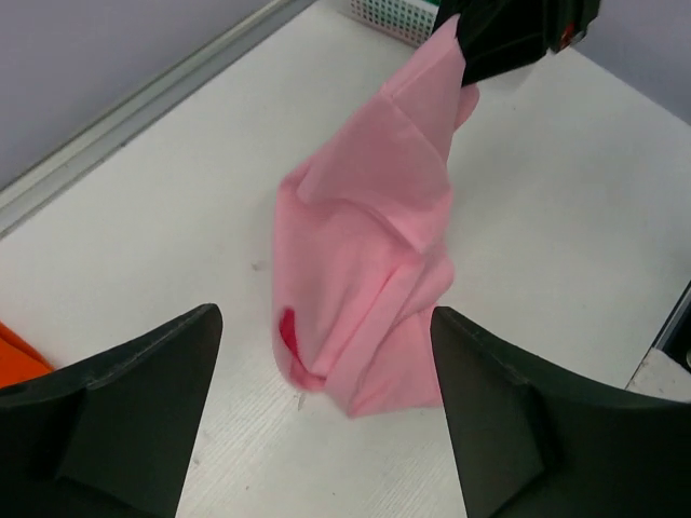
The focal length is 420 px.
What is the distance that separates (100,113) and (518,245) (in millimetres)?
613

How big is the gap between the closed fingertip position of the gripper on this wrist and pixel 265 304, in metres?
0.383

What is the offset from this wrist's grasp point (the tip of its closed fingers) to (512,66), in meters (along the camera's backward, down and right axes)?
(-0.103, -0.138, 0.109)

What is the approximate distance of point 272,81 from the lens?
632 mm

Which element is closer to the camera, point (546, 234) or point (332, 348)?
point (332, 348)

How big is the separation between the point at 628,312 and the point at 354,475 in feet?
1.339

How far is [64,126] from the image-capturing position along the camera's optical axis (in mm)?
559

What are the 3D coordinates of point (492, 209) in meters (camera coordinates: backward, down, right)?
(-0.583, -0.077, 0.211)

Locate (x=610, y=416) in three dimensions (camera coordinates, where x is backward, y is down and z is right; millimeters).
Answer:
(-53, 19, 34)

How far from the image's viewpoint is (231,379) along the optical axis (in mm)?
489

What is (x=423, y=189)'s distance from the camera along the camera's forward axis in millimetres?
340

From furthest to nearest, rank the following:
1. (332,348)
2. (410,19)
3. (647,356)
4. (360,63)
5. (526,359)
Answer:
(360,63)
(410,19)
(647,356)
(332,348)
(526,359)

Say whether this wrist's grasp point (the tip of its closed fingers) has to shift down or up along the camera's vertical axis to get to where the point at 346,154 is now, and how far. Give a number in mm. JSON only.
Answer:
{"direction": "up", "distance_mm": 99}

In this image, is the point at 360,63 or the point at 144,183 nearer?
the point at 144,183

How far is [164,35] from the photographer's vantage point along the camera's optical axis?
1.924 feet

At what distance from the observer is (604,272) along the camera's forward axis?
0.562 m

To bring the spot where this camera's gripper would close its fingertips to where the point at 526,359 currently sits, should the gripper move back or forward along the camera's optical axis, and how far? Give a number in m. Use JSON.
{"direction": "back", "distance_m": 0.054}

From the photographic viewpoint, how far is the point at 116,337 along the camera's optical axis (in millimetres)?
497

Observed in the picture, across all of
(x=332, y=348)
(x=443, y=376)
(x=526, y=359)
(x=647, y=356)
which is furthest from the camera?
(x=647, y=356)

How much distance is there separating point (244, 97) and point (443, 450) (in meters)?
0.545

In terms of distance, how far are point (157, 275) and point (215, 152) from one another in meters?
0.189

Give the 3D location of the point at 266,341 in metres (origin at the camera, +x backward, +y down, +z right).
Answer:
(-0.506, 0.091, -0.090)

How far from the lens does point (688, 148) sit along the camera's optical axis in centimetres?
63.7

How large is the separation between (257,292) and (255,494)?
0.226m

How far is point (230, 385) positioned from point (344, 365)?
13.5cm

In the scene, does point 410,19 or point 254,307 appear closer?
point 254,307

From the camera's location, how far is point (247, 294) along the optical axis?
0.524 meters
